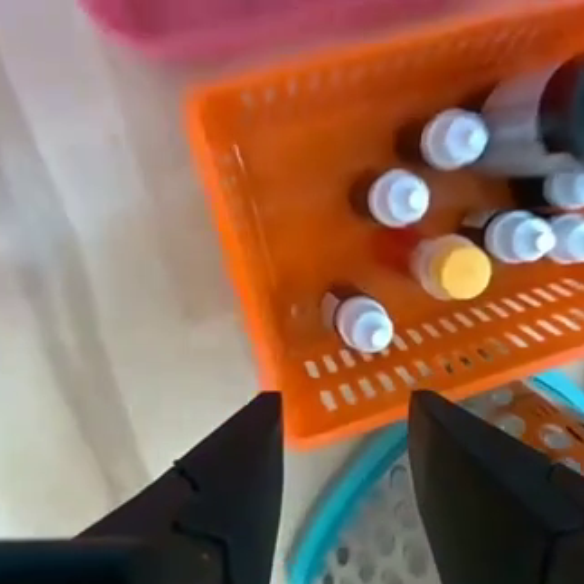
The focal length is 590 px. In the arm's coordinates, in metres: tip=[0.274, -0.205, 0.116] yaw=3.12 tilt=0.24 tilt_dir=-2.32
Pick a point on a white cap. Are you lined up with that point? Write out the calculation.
White cap: at (456, 136)
Spot straight below the gripper: (281, 317)
Offset right in the image ≈ 0.052 m
Offset up in the image ≈ 0.063 m
Image right, in the arm's axes = (cos(yaw), sin(yaw)) = (cos(3.12), sin(3.12)) = (-1.000, 0.022)
Image up, in the arm's axes = (-sin(yaw), cos(yaw)) = (-0.022, -1.000)
Move = offset right × image right + offset up × image up = 0.052 × (-1.000, 0.022) + 0.063 × (-0.022, -1.000) = (-0.053, -0.062) m
Target = tip + move = (0.274, -0.205) + (-0.053, -0.062) = (0.221, -0.267) m
Length of the move = √((-0.053)² + (-0.062)²) = 0.082 m
Lined up (within 0.02 m)? 0.082 ≥ 0.02, so no
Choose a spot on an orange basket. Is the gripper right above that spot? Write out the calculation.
Orange basket: at (295, 125)
Spot straight below the gripper: (281, 317)
Offset right in the image ≈ 0.006 m
Offset up in the image ≈ 0.070 m
Image right, in the arm's axes = (cos(yaw), sin(yaw)) = (cos(3.12), sin(3.12)) = (-1.000, 0.022)
Image up, in the arm's axes = (-sin(yaw), cos(yaw)) = (-0.022, -1.000)
Move = offset right × image right + offset up × image up = 0.006 × (-1.000, 0.022) + 0.070 × (-0.022, -1.000) = (-0.008, -0.070) m
Target = tip + move = (0.274, -0.205) + (-0.008, -0.070) = (0.266, -0.275) m
Length of the move = √((-0.008)² + (-0.070)²) = 0.070 m
Lined up (within 0.02 m)? 0.070 ≥ 0.02, so no
